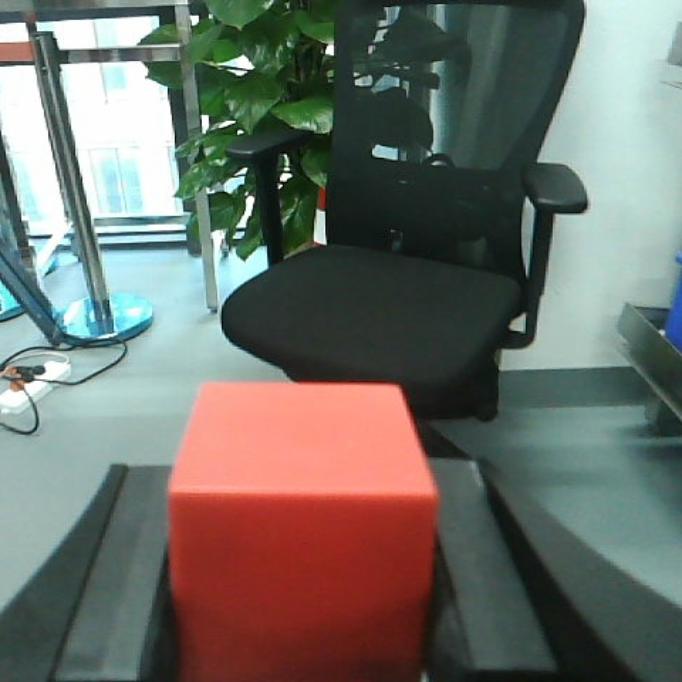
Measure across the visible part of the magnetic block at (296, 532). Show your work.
Physical size ≈ 3.0 cm
Opposite edges: (171, 532), (434, 532)
Apparent size = 434 - 171 = 263 px
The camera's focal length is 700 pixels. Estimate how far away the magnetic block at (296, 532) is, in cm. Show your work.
Depth = focal length × physical size / apparent size = 700 × 3.0 / 263 = 8.0 cm
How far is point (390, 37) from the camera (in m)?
1.404
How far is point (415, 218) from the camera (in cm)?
147.4
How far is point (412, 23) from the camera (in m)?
1.377
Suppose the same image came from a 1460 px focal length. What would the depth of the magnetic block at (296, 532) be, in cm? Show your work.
Depth = focal length × physical size / apparent size = 1460 × 3.0 / 263 = 16.7 cm
